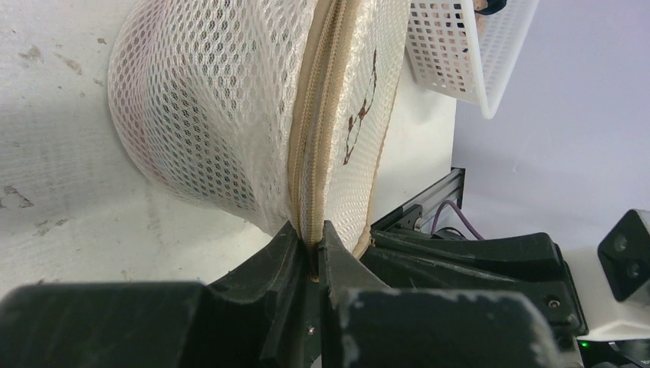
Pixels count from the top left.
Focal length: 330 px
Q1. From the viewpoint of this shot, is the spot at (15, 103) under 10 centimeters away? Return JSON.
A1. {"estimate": false}

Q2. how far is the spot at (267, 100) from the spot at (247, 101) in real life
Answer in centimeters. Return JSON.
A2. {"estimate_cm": 1.2}

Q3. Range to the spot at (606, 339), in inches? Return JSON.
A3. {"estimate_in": 7.2}

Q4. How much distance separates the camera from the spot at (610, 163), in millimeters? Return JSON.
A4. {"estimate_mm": 542}

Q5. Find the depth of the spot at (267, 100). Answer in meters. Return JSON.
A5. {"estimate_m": 0.123}

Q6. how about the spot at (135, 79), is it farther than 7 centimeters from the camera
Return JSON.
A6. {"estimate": true}

